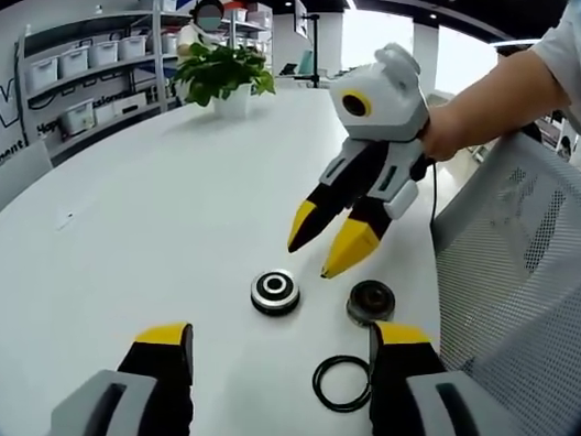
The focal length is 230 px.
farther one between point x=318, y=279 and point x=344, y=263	point x=318, y=279
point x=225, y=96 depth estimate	69.6 centimeters
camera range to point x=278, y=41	423.1 centimeters
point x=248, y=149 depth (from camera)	50.8 centimeters
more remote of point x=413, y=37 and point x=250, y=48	point x=413, y=37
